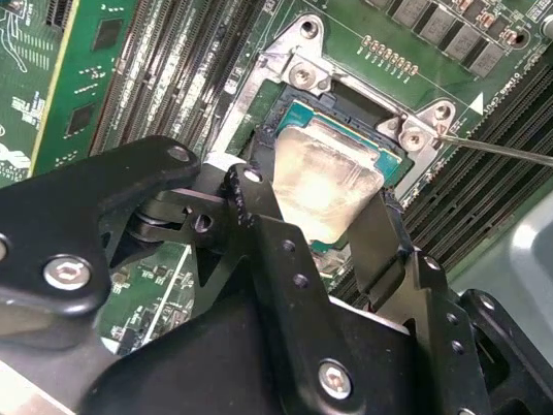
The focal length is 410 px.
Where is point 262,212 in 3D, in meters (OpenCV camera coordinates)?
(-0.003, 0.001, 0.099)

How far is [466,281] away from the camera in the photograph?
0.19 meters

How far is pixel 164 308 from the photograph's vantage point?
210 millimetres

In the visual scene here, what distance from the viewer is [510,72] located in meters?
0.14

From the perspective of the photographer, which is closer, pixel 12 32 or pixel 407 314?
pixel 407 314

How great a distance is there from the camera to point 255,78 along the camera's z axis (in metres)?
0.14

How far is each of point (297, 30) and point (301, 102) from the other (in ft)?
0.07

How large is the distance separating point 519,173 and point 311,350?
0.13 m

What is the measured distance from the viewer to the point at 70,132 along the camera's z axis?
131 mm

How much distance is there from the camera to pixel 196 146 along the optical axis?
0.15 metres

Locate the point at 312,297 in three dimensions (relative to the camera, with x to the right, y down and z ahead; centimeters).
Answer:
(0.7, 1.7, 7.6)

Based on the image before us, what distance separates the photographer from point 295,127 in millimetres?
138

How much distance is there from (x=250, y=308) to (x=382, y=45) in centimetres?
9.9

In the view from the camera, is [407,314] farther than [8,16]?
No

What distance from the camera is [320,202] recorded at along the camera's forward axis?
15.1 centimetres

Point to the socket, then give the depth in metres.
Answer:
(324, 104), 0.141 metres

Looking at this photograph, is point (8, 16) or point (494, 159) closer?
point (8, 16)
